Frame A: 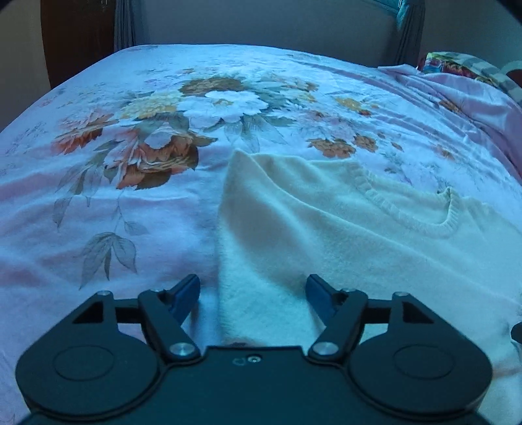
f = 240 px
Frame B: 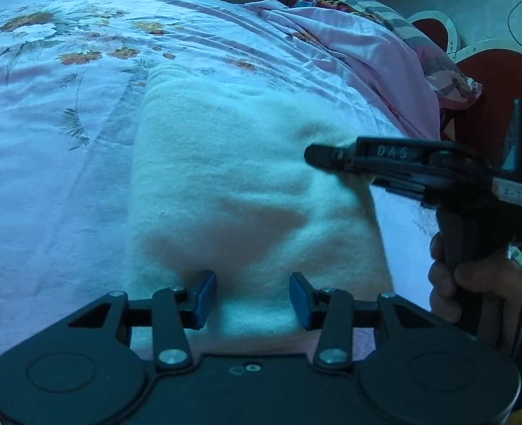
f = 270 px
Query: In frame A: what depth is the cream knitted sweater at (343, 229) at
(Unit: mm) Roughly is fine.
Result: 188 mm
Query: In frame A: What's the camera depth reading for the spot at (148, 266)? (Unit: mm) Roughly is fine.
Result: 162 mm
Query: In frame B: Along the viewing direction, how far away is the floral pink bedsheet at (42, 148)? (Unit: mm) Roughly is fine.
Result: 167 mm
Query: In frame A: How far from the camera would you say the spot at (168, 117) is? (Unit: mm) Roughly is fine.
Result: 299 mm
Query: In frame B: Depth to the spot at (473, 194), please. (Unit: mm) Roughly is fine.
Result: 114 mm
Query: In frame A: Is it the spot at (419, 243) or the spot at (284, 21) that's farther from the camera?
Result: the spot at (284, 21)
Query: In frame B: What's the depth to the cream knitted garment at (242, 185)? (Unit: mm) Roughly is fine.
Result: 175 mm
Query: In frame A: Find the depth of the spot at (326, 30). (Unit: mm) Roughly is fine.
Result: 1189 mm
